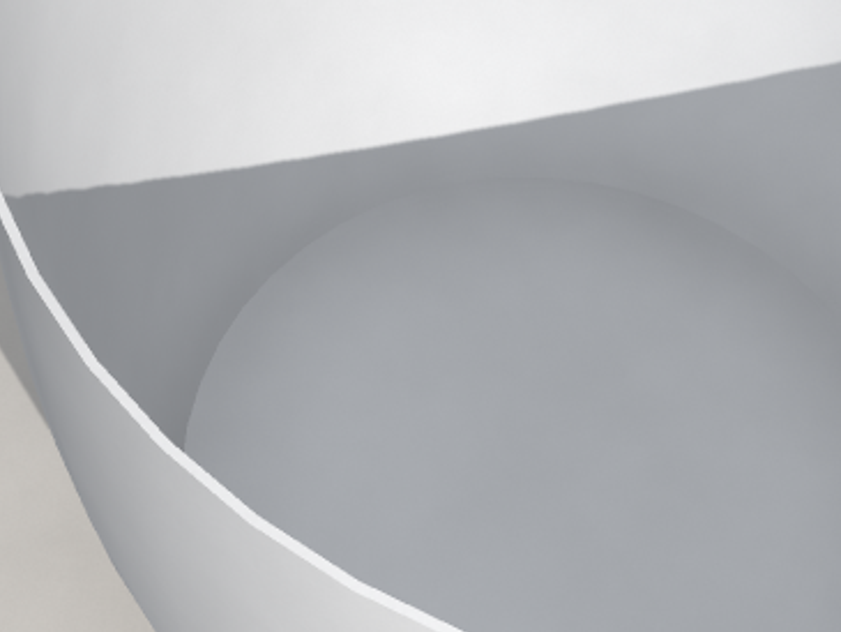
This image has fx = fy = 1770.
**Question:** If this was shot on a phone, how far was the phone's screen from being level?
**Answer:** About 32°

